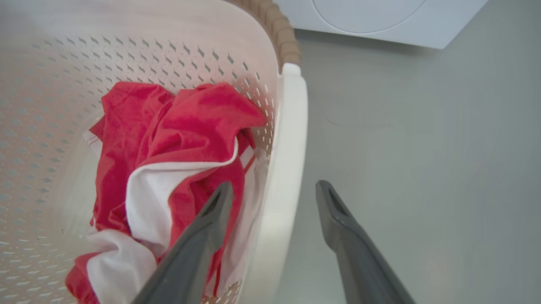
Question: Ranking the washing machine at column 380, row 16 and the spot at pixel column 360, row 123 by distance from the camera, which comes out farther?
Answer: spot at pixel column 360, row 123

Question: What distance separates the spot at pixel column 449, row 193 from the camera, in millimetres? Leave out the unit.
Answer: 211

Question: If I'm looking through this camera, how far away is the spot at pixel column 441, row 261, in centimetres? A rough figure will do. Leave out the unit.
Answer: 20

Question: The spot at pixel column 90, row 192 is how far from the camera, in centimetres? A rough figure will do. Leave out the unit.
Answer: 23

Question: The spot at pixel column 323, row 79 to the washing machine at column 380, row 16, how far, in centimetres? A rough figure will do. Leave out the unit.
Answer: 9

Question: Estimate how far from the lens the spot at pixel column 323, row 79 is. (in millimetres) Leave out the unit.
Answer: 247

